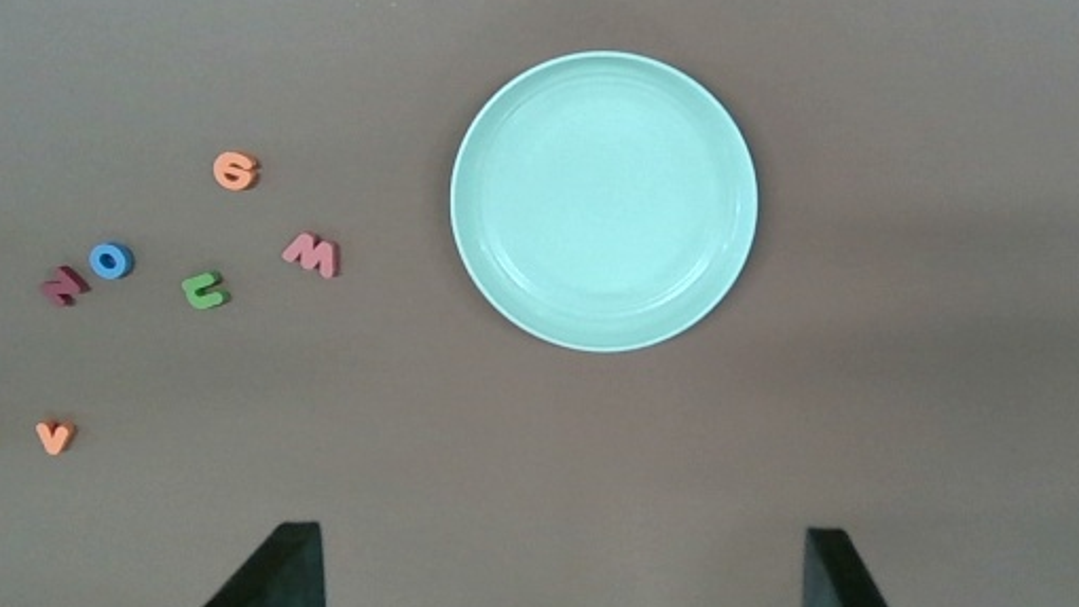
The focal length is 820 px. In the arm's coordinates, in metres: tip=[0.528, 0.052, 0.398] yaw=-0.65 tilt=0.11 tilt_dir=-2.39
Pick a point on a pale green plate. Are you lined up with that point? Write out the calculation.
Pale green plate: at (604, 201)
Where the gripper would land: (614, 203)
Gap right in the picture ≈ -0.007 m
Gap up in the picture ≈ 0.001 m
Picture right, in the arm's axes = (cos(yaw), sin(yaw)) = (cos(-0.65), sin(-0.65)) = (0.796, -0.605)
Picture up, in the arm's axes = (-sin(yaw), cos(yaw)) = (0.605, 0.796)
Move = gap right · picture right + gap up · picture up = -0.007 · (0.796, -0.605) + 0.001 · (0.605, 0.796) = (-0.005, 0.005) m
Goal = tip + move = (0.528, 0.052) + (-0.005, 0.005) = (0.523, 0.057) m
Length of the move = √((-0.005)² + 0.005²) = 0.007 m
Lined up (within 0.02 m)? 0.007 < 0.02, so yes
